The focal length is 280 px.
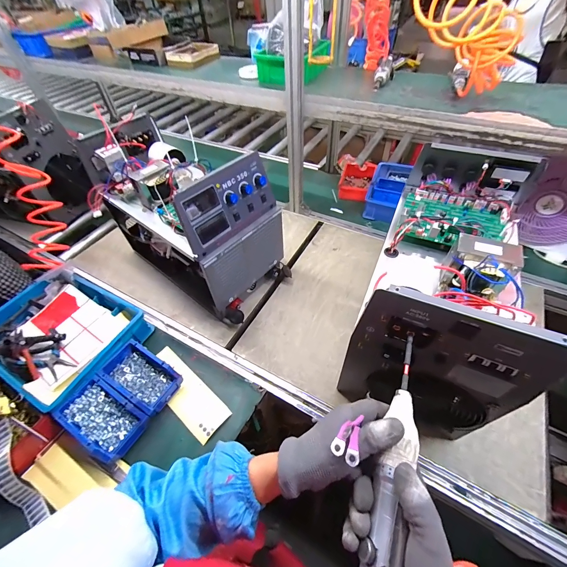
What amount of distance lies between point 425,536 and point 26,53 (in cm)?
226.5

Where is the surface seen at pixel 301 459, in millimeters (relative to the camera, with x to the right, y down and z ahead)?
(19, 185, 293)

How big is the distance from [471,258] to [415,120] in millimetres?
450

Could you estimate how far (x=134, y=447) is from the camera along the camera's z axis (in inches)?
23.09

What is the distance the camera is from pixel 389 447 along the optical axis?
0.946ft

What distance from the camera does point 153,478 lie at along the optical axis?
1.078 ft

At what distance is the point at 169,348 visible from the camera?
745 millimetres

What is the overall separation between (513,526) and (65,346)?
1.02 m

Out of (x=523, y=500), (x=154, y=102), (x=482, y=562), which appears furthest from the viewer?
(x=154, y=102)

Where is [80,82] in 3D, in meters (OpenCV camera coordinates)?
(-1.282, -1.267, 1.764)

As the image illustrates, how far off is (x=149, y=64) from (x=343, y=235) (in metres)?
1.06

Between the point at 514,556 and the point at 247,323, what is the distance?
4.368 ft

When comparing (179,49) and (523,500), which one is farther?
(179,49)

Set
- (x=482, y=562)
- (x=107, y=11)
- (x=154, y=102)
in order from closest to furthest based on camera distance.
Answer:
(x=482, y=562) < (x=107, y=11) < (x=154, y=102)

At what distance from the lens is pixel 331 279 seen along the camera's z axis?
2.869 ft

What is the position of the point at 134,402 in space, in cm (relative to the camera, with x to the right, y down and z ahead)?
(-31.3, 25.1, 58.8)

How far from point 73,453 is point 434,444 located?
2.633 ft

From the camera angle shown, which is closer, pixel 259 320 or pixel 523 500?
pixel 523 500

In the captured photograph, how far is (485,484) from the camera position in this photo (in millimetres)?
546

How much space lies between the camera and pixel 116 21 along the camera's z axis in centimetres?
126.5

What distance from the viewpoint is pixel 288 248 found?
97.9cm

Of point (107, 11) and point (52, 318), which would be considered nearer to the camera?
point (52, 318)

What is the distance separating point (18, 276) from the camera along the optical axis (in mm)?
1215
